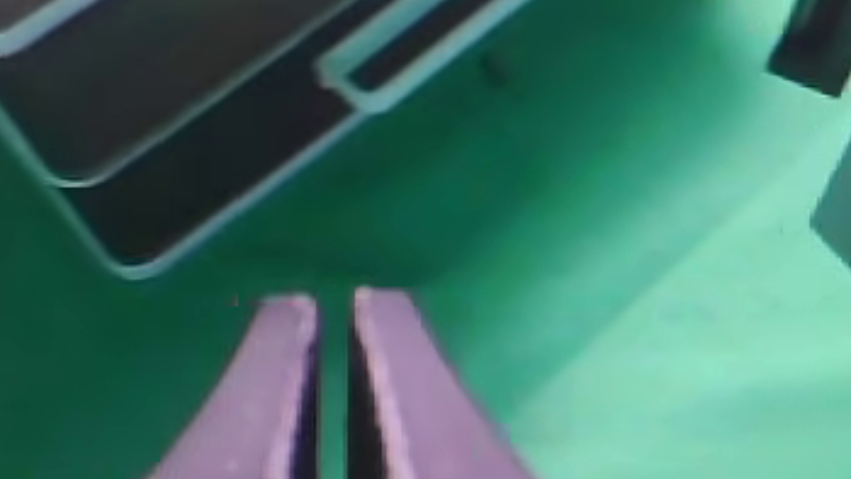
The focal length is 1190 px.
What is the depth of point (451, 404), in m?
0.095
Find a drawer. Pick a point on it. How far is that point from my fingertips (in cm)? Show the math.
Where the fingertips would meet: at (338, 387), depth ≈ 12.0 cm
Drawer: at (382, 44), depth ≈ 51.4 cm
Ahead = object depth − fingertip depth = 51.4 − 12.0 = 39.4 cm
Right of the fingertips ≈ 2.7 cm
Down from the fingertips ≈ -4.3 cm
Straight-line distance = √(ahead² + right² + down²) = √(39.4² + 2.7² + (-4.3)²) = 39.7 cm
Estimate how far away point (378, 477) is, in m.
0.089
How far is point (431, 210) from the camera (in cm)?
53.7
